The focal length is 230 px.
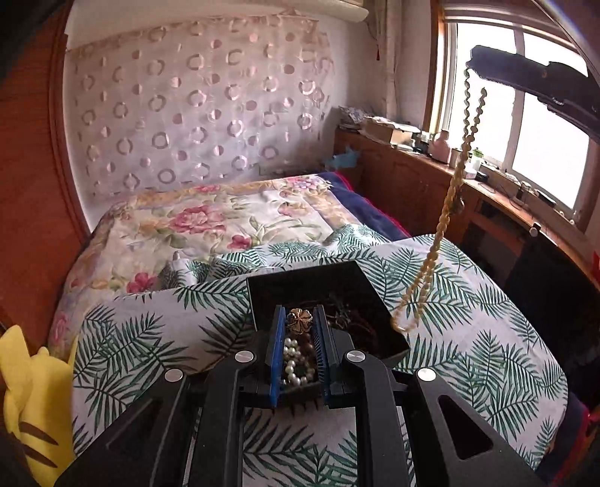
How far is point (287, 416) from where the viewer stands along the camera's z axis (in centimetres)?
17.6

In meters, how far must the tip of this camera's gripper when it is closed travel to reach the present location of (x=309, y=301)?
0.143

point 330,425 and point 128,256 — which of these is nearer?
point 330,425

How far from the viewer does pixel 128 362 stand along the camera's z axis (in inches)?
7.50

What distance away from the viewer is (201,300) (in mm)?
277

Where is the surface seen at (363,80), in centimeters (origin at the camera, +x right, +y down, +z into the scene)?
(63.0, -172.5, 172.8)

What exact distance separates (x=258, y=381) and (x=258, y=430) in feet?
0.496

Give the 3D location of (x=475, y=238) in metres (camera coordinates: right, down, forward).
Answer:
(1.149, -0.107, 1.183)

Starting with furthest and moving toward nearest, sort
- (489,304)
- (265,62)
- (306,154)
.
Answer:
(306,154) → (265,62) → (489,304)

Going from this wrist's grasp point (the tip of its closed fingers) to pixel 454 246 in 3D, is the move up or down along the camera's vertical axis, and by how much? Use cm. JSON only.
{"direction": "up", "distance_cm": 5.2}

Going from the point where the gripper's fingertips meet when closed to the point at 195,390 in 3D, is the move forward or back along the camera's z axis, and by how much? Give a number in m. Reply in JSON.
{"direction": "back", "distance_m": 0.068}

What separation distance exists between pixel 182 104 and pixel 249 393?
6.494 ft

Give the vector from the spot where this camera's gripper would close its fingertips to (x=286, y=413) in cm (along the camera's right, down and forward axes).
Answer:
(-1.2, 11.3, 4.7)

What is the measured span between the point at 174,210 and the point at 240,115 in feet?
3.594

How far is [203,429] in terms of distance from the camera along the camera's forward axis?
4.3cm

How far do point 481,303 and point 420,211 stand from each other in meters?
1.283

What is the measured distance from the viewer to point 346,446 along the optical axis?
0.498 feet

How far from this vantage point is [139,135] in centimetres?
132.2

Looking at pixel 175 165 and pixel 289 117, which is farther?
pixel 289 117

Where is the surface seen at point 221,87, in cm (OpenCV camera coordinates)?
(-61.7, -132.0, 138.9)

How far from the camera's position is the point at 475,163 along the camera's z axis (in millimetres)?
1148

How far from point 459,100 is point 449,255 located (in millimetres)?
1807

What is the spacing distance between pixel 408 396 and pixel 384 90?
7.480 ft

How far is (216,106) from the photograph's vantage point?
1.473 meters

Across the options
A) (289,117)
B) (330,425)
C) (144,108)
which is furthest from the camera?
(289,117)

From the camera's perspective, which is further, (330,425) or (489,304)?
(489,304)

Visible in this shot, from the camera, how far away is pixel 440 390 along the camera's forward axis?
0.177 feet
